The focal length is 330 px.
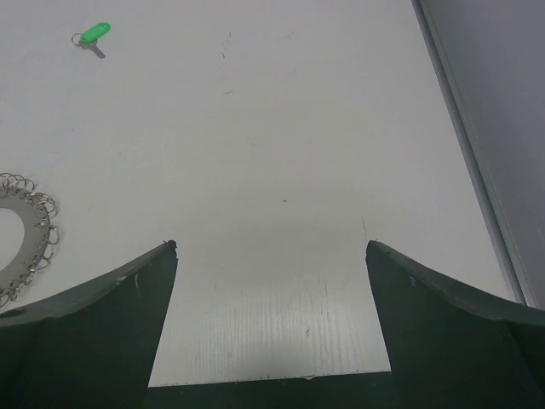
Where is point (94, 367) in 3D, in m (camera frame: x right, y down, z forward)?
(-0.045, 0.039, 0.082)

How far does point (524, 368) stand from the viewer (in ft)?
0.186

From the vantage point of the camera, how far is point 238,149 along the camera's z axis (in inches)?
15.82

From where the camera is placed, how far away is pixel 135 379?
10.6cm

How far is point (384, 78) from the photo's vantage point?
0.440m

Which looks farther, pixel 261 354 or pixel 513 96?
pixel 513 96

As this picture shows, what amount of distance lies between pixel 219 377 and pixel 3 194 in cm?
32.5

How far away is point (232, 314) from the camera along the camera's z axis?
33.0 centimetres

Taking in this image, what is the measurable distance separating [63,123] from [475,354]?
1.608ft

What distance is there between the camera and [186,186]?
0.384 meters

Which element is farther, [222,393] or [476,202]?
[476,202]

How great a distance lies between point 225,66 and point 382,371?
41.3 centimetres

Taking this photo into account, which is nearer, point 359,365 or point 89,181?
point 359,365

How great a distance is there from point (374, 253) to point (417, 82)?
0.381m

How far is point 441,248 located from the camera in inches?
13.84

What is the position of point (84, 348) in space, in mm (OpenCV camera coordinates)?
(-44, 33, 78)

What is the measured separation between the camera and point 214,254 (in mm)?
354

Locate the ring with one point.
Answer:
(30, 217)
